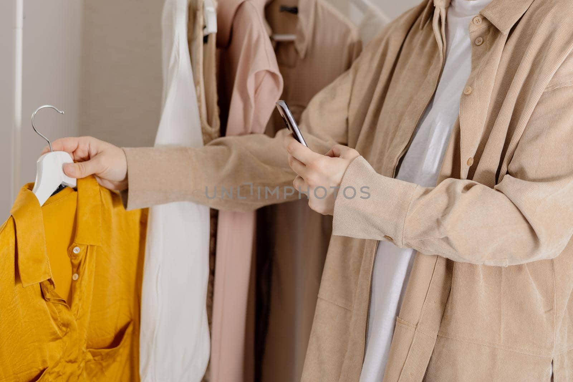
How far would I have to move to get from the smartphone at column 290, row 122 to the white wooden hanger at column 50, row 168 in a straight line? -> 331 millimetres
